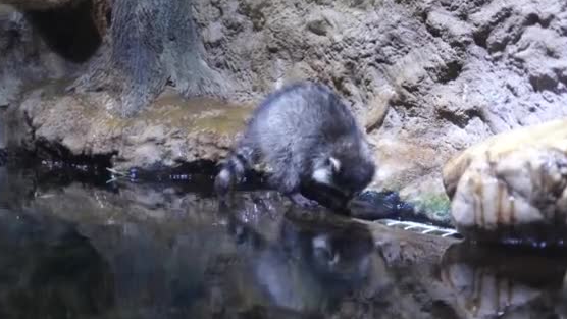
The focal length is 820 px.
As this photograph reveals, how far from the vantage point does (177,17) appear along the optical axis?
8.17m

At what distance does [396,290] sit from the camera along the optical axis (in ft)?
14.3

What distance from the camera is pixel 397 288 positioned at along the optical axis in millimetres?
4390

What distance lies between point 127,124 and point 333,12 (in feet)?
7.16

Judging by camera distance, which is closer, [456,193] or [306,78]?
[456,193]

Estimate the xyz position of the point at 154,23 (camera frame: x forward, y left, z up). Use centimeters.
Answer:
(812, 128, 135)

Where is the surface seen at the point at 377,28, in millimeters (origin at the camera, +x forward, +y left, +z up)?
(6963, -804, 1121)

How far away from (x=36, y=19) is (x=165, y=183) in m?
2.76

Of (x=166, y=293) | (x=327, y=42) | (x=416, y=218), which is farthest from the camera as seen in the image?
(x=327, y=42)

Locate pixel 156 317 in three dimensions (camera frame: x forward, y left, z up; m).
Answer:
(3.82, 0.59, -0.74)

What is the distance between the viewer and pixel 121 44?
819 centimetres

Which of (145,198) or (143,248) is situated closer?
(143,248)

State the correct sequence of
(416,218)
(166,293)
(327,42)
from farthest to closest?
(327,42)
(416,218)
(166,293)

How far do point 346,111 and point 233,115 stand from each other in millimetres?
1387

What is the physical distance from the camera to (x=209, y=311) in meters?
3.91

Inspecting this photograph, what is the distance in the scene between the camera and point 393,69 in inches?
273

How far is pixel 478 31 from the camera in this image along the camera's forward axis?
21.1 feet

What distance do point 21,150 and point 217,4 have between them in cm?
257

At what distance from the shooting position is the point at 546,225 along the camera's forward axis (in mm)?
4722

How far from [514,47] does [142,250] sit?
10.6 feet

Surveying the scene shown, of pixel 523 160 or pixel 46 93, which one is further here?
pixel 46 93

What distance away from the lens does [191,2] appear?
8195mm

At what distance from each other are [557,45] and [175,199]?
3.22 m
